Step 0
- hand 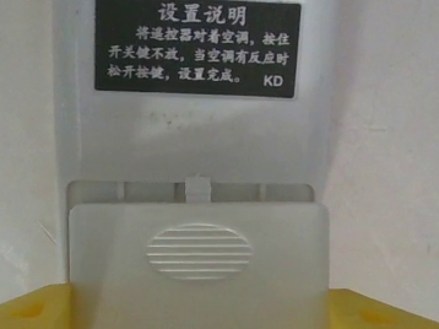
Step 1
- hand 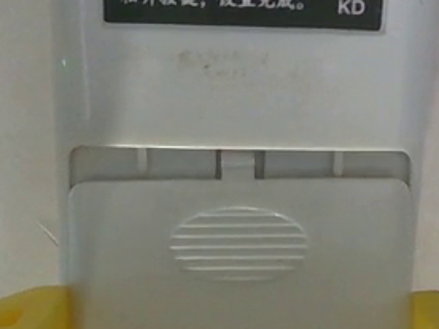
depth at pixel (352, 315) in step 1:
0.091 metres
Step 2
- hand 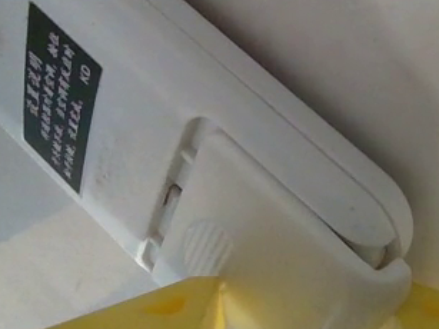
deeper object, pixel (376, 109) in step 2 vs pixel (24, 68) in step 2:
pixel (24, 68) in step 2
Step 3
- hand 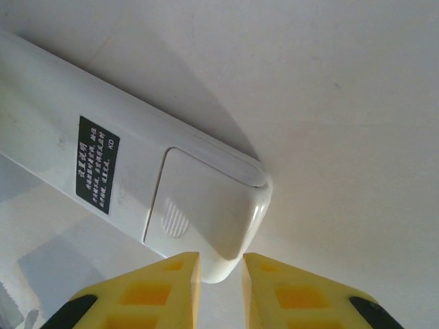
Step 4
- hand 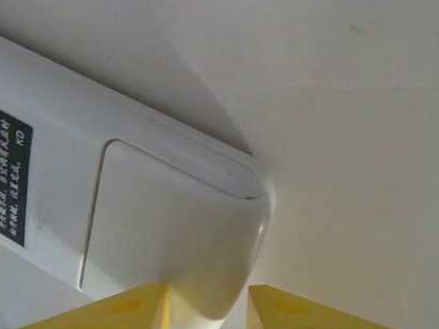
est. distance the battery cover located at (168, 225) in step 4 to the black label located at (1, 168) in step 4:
0.044 metres
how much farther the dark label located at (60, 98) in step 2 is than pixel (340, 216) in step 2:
0.024 metres
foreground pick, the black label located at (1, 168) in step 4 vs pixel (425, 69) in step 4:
pixel (425, 69) in step 4
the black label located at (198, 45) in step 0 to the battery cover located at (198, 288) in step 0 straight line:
0.044 metres
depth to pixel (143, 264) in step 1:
0.089 metres
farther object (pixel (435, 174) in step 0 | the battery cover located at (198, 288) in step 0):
pixel (435, 174) in step 0
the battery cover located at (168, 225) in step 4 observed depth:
0.083 metres
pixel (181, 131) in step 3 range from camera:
0.089 metres
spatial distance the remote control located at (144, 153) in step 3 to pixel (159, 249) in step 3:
0.040 metres
